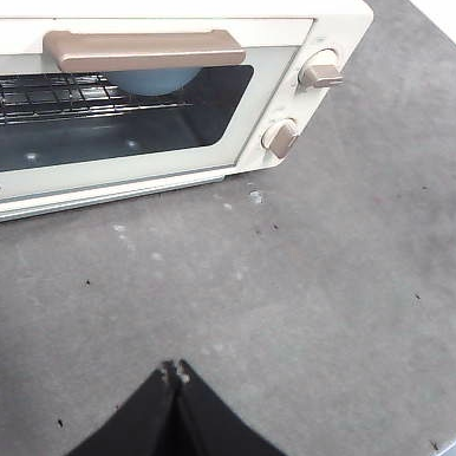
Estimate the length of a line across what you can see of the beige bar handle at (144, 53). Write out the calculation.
True size ≈ 2.3 cm
Endpoints: (144, 34), (144, 69)
Apparent size = 69 - 34 = 35 px
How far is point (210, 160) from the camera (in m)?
0.520
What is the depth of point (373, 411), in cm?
46.8
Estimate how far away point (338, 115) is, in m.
0.722
